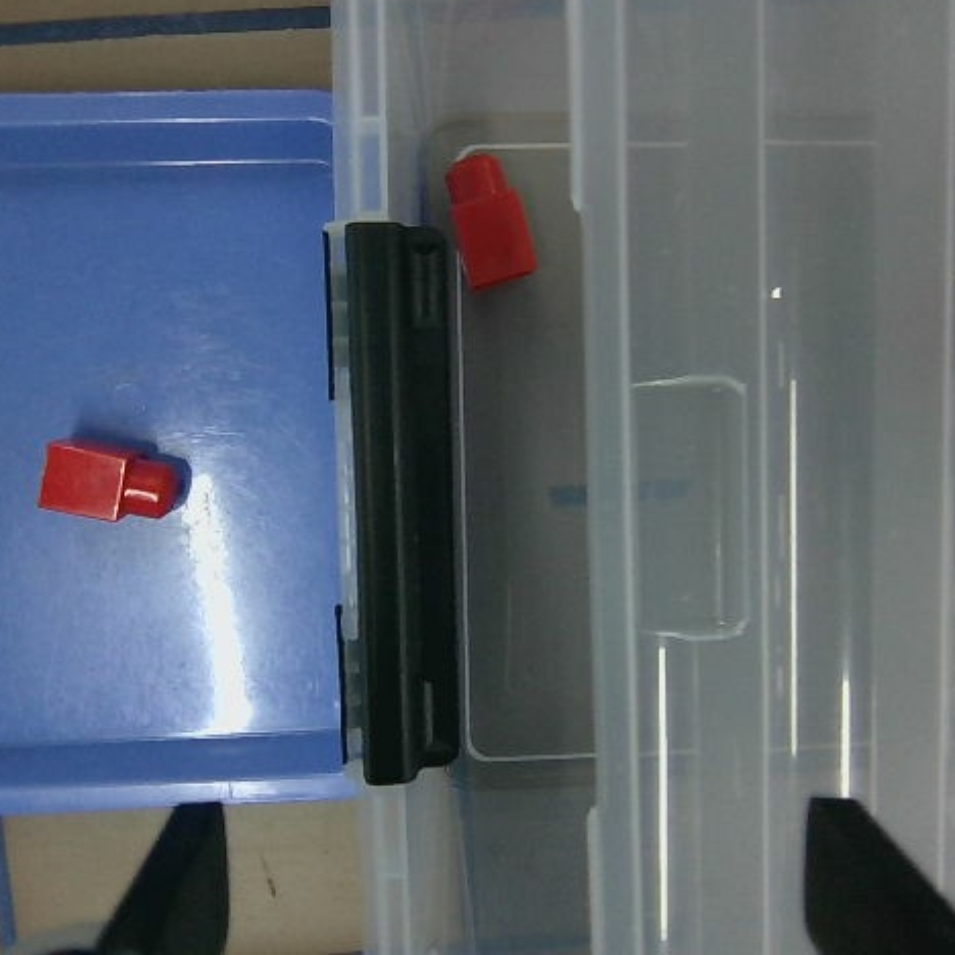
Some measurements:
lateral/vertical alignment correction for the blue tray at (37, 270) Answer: 8.3 inches left and 4.8 inches up in the gripper frame.
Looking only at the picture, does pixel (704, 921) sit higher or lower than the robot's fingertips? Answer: Pixel (704, 921) is lower in the picture.
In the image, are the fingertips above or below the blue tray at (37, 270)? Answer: The fingertips appear below the blue tray at (37, 270) in the image.
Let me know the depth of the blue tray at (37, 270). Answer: I'd estimate 17.8 inches.
